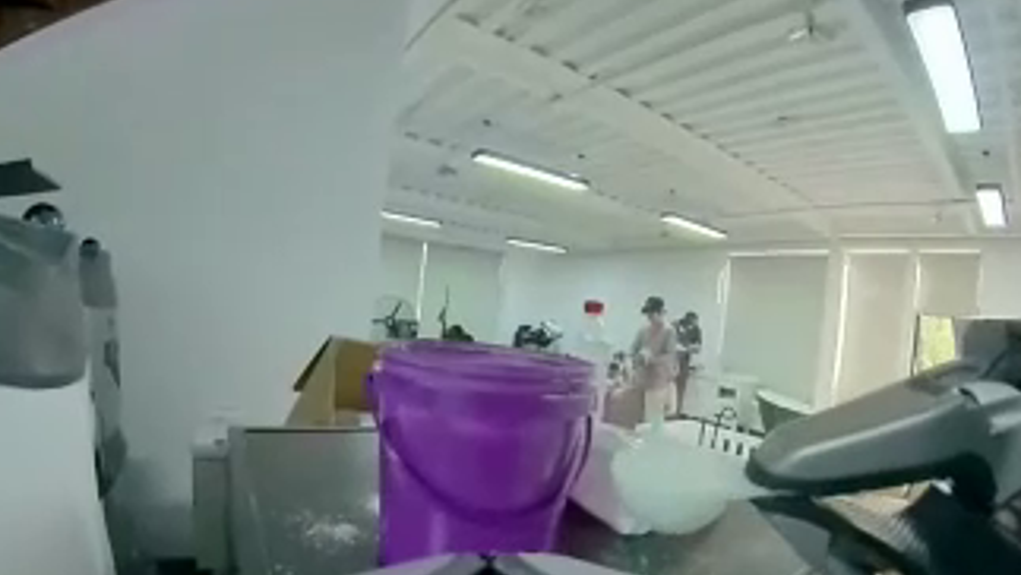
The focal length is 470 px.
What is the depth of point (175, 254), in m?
1.30
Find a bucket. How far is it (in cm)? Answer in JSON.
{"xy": [482, 450], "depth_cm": 28.1}
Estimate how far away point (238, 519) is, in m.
0.35
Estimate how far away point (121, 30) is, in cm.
107.3
